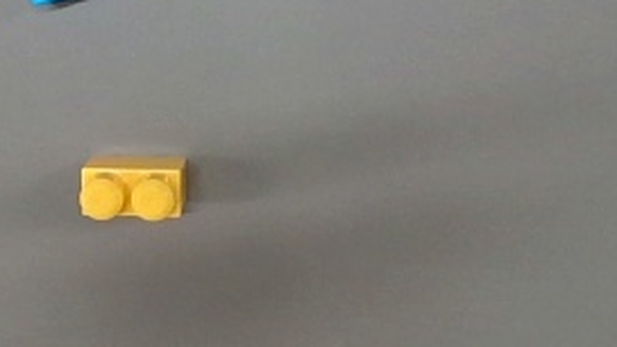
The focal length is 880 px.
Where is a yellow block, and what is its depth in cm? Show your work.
Location: (119, 187)
Edges: (82, 189), (184, 189)
Size in the image = 184 - 82 = 102 px
True size ≈ 6.3 cm
Distance = focal length · true size / size in the image = 880 · 6.3 / 102 = 54.4 cm
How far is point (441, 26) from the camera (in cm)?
56.8
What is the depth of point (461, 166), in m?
0.580
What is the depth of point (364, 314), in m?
0.596
